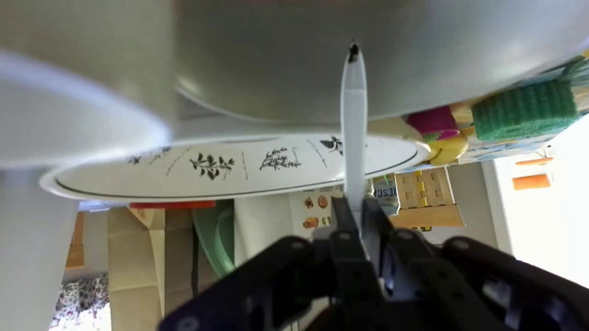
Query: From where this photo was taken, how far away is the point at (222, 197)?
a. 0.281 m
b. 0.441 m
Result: b
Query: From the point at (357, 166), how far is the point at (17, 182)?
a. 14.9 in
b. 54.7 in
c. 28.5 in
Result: a
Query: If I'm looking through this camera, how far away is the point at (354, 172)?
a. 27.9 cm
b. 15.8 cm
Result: b
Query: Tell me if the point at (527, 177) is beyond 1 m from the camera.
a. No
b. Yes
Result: b
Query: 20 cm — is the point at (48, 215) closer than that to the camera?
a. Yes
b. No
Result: b
